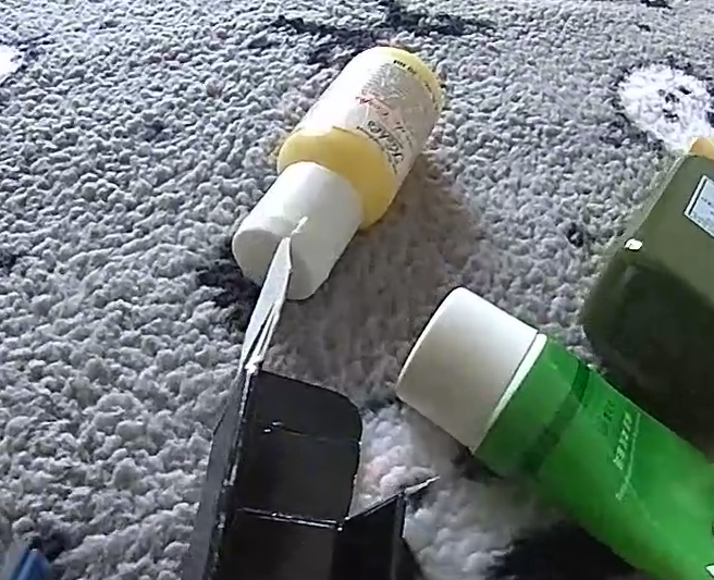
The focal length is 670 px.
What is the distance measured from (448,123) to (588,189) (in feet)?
0.160

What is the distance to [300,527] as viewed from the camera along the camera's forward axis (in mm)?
112

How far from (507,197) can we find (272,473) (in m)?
0.113

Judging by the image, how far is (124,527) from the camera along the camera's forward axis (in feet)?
0.368

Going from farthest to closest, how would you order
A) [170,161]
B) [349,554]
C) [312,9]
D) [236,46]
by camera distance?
1. [312,9]
2. [236,46]
3. [170,161]
4. [349,554]

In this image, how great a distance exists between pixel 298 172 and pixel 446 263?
0.144 feet

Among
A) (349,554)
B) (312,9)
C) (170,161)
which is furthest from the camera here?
(312,9)

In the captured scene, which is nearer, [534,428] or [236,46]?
[534,428]

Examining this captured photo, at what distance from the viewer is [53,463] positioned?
0.118 metres

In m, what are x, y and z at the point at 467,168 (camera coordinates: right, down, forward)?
(0.034, -0.037, 0.200)

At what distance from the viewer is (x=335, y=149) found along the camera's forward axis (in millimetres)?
158

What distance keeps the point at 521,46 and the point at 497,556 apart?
0.703 ft

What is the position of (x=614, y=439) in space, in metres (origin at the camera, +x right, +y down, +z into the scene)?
(0.051, 0.027, 0.121)

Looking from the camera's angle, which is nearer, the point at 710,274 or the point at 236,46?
the point at 710,274

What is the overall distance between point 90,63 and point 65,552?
0.179 meters

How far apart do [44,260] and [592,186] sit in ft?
0.534

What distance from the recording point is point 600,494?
11.4 centimetres

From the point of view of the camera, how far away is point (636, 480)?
11.7 cm

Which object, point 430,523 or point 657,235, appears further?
point 657,235

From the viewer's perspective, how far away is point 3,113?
7.80 inches

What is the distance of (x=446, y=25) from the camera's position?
265 millimetres

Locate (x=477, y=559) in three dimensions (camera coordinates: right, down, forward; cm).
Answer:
(2.4, 4.9, 11.8)

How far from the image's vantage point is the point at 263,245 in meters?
0.148
